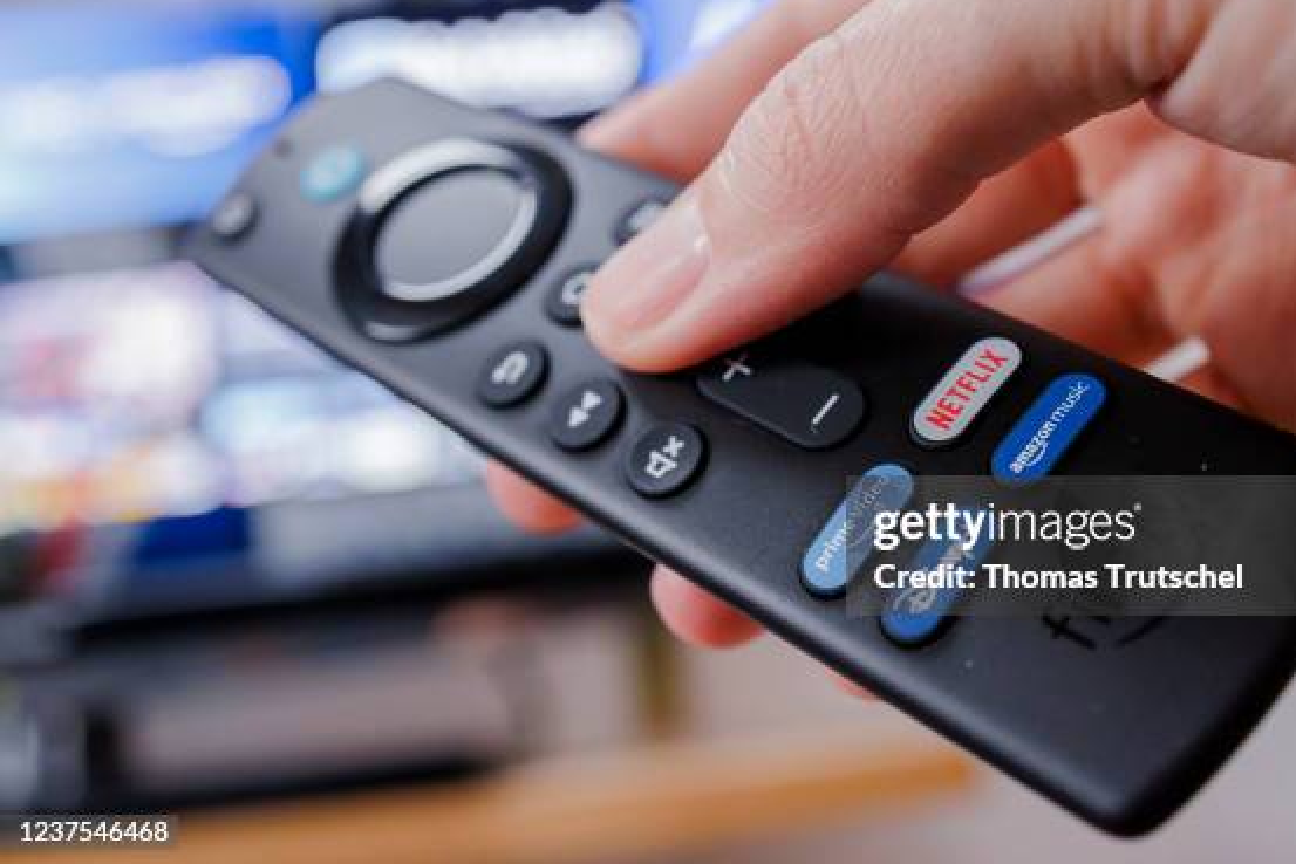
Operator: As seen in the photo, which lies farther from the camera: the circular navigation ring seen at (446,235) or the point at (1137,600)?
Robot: The circular navigation ring seen at (446,235).
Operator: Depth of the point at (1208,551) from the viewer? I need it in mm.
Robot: 218 mm.
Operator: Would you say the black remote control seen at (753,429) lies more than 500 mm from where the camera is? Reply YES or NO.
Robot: NO.
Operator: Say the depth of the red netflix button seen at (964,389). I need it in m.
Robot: 0.234 m.
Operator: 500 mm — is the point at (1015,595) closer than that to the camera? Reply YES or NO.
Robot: YES.
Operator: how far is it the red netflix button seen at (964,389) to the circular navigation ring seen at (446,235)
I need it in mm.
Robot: 71 mm.
